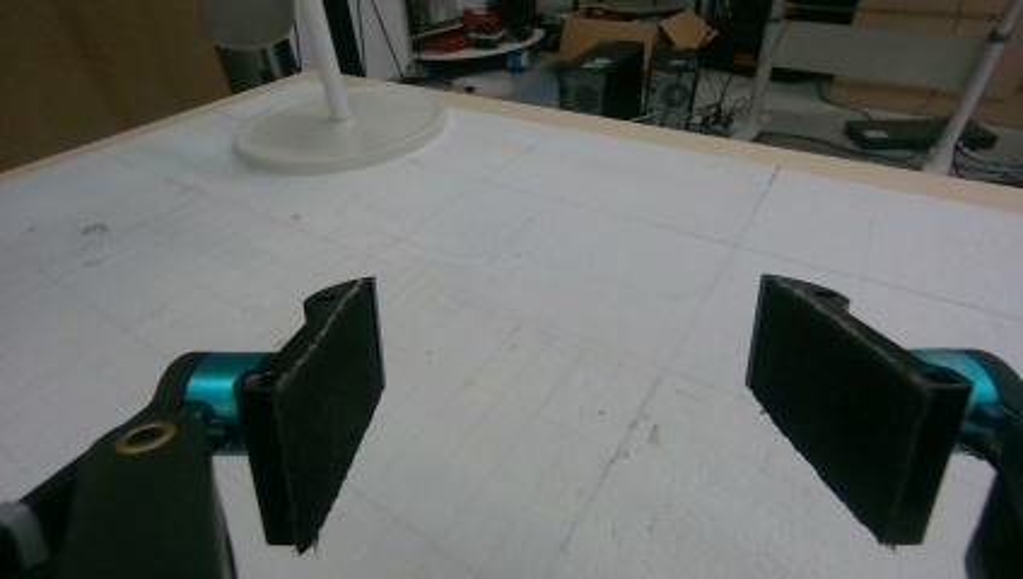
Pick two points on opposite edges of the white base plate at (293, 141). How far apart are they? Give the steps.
Physical span ≈ 19.5 cm
Edge pixels: (238, 150), (442, 112)
Span in pixels = √((442 − 238)² + (150 − 112)²) = 208 px
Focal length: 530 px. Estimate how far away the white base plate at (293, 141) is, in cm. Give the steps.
Depth = focal length × physical span ÷ span in pixels = 530 × 19.5 ÷ 208 = 49.7 cm
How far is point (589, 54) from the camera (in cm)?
181.2
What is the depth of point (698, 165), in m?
0.429
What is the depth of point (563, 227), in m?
0.362
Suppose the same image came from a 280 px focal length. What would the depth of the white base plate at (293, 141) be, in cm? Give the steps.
Depth = focal length × physical span ÷ span in pixels = 280 × 19.5 ÷ 208 = 26.2 cm
